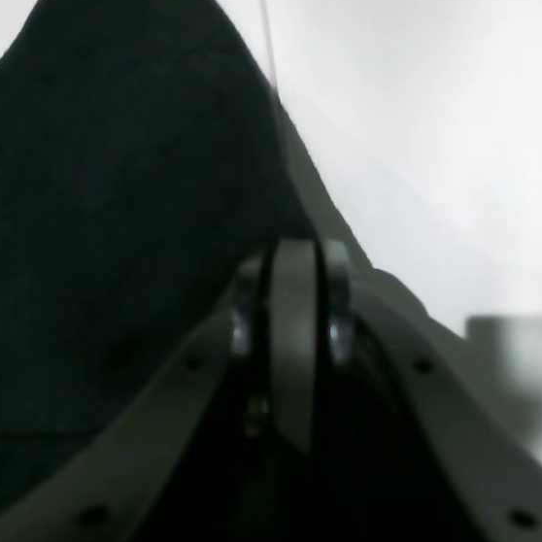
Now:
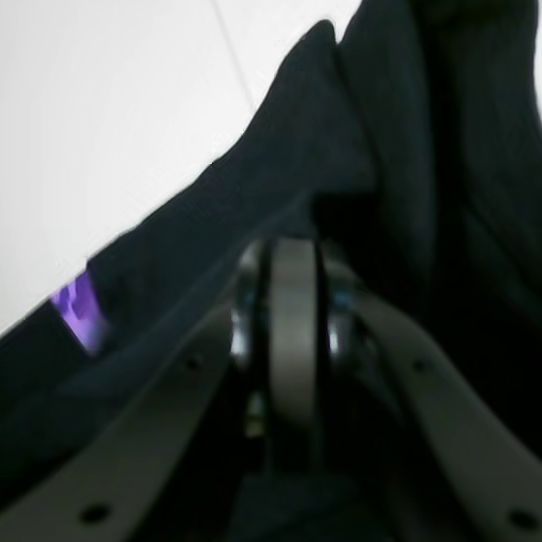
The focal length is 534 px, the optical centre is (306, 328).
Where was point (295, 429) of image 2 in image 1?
on the gripper
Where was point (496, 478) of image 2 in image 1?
on the gripper
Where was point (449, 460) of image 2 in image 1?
on the gripper
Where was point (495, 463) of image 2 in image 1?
on the gripper
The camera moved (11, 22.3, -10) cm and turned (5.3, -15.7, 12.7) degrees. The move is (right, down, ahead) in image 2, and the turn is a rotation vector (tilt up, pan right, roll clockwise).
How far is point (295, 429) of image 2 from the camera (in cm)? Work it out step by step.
Match in image 1: it moves with the camera, so can't triangulate
Depth ~ 9.6 cm
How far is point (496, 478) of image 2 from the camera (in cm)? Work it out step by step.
Match in image 1: it moves with the camera, so can't triangulate
Depth ~ 6.3 cm
